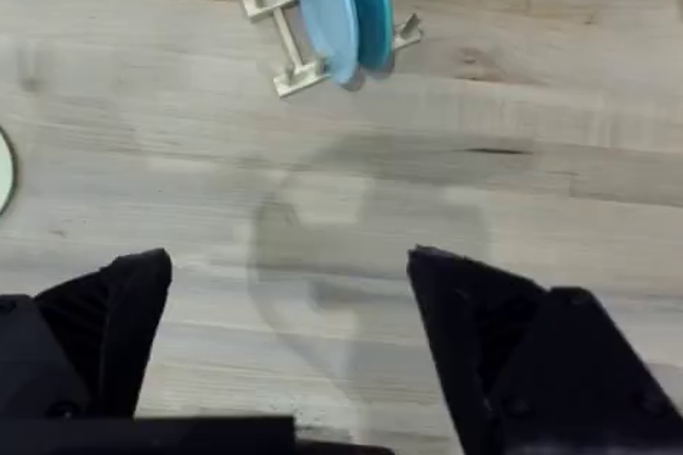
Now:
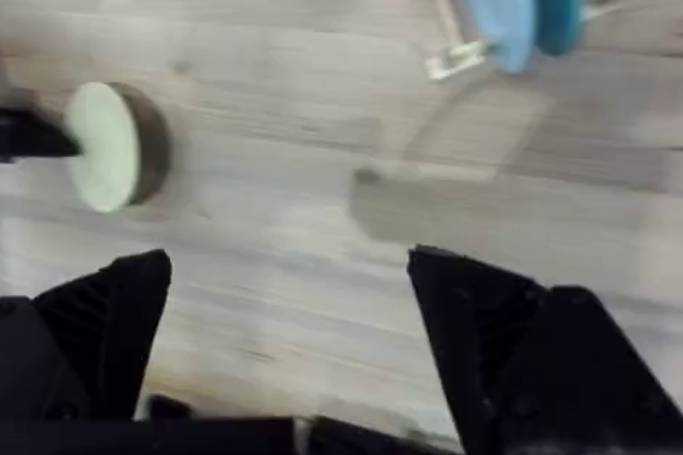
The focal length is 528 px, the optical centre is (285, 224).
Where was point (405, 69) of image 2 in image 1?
[255, 87]
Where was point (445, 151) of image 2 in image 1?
[295, 159]
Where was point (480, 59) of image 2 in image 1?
[317, 77]
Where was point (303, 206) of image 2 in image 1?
[166, 217]
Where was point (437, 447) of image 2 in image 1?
[307, 442]
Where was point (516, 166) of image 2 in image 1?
[356, 169]
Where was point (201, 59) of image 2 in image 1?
[55, 76]
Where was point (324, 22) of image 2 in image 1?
[179, 44]
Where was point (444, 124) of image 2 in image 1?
[292, 135]
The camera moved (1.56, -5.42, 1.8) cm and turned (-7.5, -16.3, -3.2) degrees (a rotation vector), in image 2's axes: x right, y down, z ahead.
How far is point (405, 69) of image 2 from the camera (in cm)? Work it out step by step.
In image 1: (255, 87)
Lens distortion: small
Without the rotation = (255, 87) rotated by (7.5, 16.3, 3.2) degrees = (420, 8)
Disparity in y = 8 − 69 = -61 px
Pixels from centre = 8 − 224 = -216 px
Depth = (focal length × move down − pixels from centre × move ahead) / disparity = (528 × (-5.42) − (-216) × 1.8) / (-61) = (-2861.76 − (-388.8)) / (-61) = -2472.96 / (-61) = 40.5 cm
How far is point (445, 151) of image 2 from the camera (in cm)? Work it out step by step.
In image 1: (295, 159)
Lens distortion: small
Without the rotation = (295, 159) rotated by (7.5, 16.3, 3.2) degrees = (459, 87)
Disparity in y = 87 − 151 = -64 px
Pixels from centre = 87 − 224 = -137 px
Depth = (focal length × move down − pixels from centre × move ahead) / disparity = (528 × (-5.42) − (-137) × 1.8) / (-64) = (-2861.76 − (-246.6)) / (-64) = -2615.16 / (-64) = 40.9 cm
